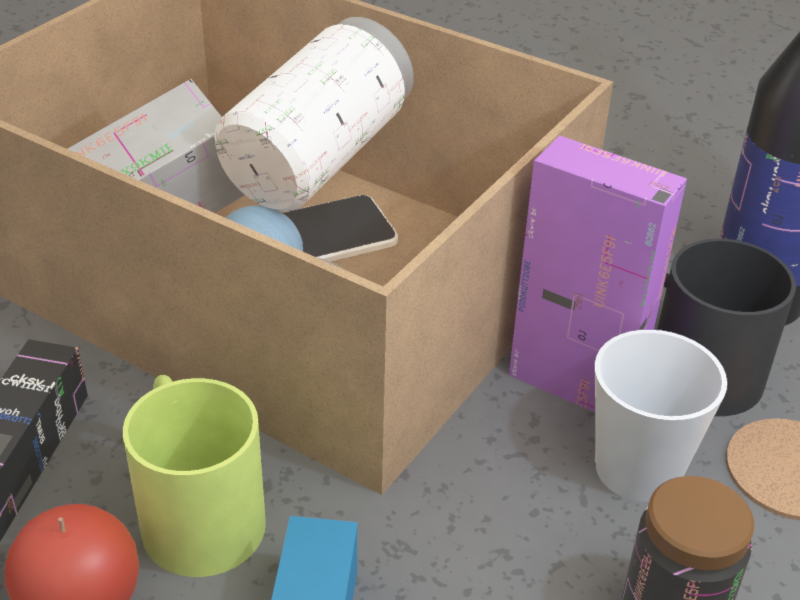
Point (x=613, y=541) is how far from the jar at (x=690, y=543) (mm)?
128
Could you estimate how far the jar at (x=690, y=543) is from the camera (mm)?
620
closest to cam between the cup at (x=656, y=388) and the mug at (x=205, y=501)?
mug
